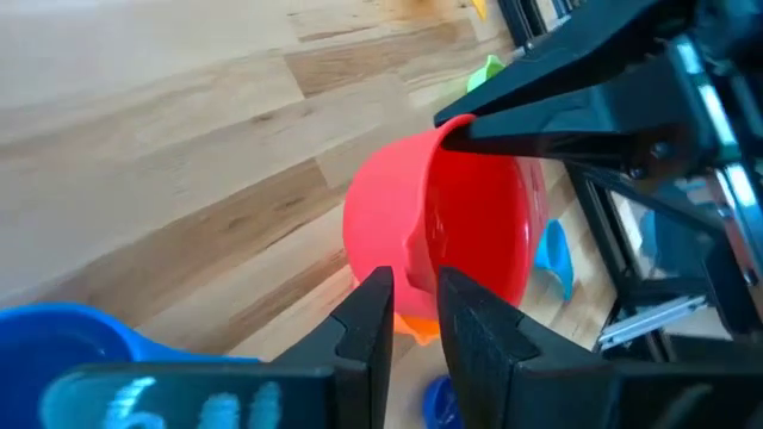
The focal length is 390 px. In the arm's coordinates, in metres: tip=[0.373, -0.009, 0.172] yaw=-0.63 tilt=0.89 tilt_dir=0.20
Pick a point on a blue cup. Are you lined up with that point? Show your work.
Blue cup: at (56, 335)
Spot straight below the gripper: (411, 286)
Error right in the image: about -0.079 m
Error up in the image: about -0.016 m
Image right, in the arm's axes = (cos(yaw), sin(yaw)) = (cos(-0.63), sin(-0.63)) = (0.808, -0.589)
Image up, in the arm's axes = (-sin(yaw), cos(yaw)) = (0.589, 0.808)
Move = error right * image right + error up * image up = -0.079 * (0.808, -0.589) + (-0.016) * (0.589, 0.808) = (-0.073, 0.034) m
Target = tip + move = (0.373, -0.009) + (-0.073, 0.034) = (0.300, 0.025) m
Length of the move = sqrt((-0.073)^2 + 0.034^2) = 0.081 m
Lined up (within 0.02 m)? 0.081 >= 0.02, so no
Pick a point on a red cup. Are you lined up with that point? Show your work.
Red cup: at (446, 207)
Spot straight below the gripper: (411, 286)
Error right in the image: about 0.049 m
Error up in the image: about 0.040 m
Image right, in the arm's axes = (cos(yaw), sin(yaw)) = (cos(-0.63), sin(-0.63)) = (0.808, -0.589)
Image up, in the arm's axes = (-sin(yaw), cos(yaw)) = (0.589, 0.808)
Move = error right * image right + error up * image up = 0.049 * (0.808, -0.589) + 0.040 * (0.589, 0.808) = (0.063, 0.003) m
Target = tip + move = (0.373, -0.009) + (0.063, 0.003) = (0.436, -0.006) m
Length of the move = sqrt(0.063^2 + 0.003^2) = 0.063 m
Lined up (within 0.02 m)? 0.063 >= 0.02, so no
